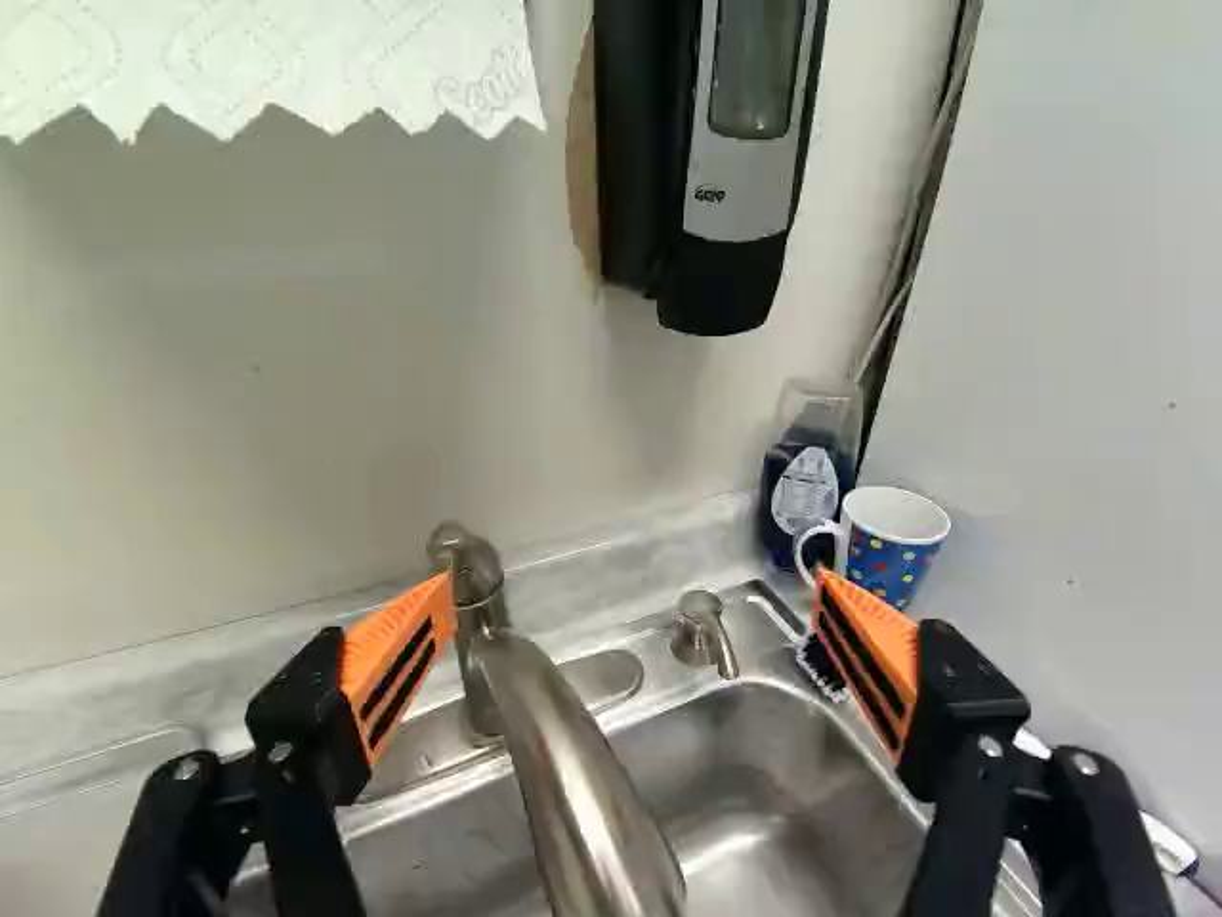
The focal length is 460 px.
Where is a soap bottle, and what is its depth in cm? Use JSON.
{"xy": [808, 476], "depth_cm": 45.4}
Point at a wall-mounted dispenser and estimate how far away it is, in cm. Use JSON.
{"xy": [707, 85], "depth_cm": 24.1}
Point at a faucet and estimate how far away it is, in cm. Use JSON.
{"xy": [608, 864], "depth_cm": 16.4}
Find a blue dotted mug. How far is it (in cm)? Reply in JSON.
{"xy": [892, 530], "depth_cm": 41.3}
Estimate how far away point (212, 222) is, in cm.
25.4
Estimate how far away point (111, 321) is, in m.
0.26
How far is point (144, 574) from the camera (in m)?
0.33
